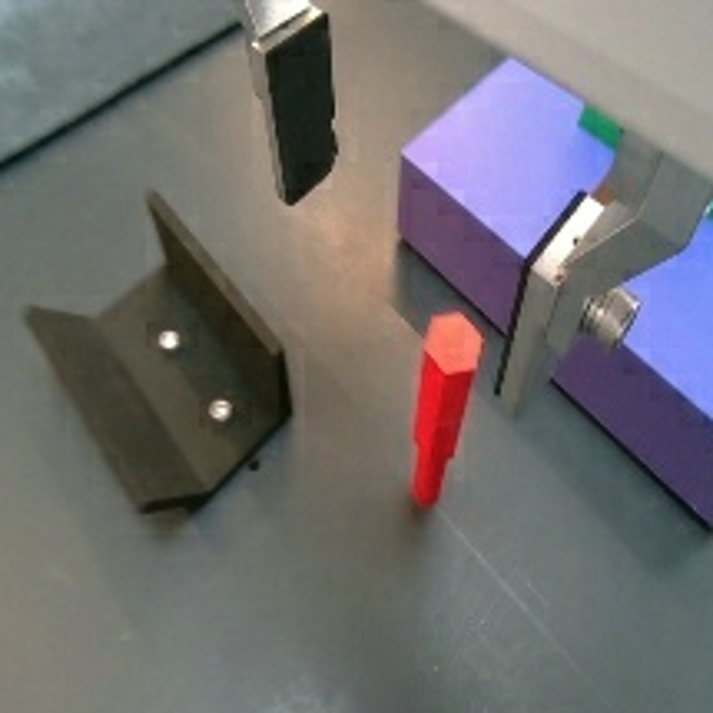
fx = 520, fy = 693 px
Is the spot at (668, 402) nearer to the camera than the spot at (452, 38), or the other way round?
Answer: The spot at (668, 402).
Estimate the real-world distance between the spot at (452, 38) and the spot at (64, 562).
Answer: 42.4 cm.
What's the as-the-crow-flies distance from the spot at (668, 402) to the spot at (562, 31)?
Answer: 21.9 cm.
the depth at the spot at (562, 31)?
Answer: 7.0 cm.
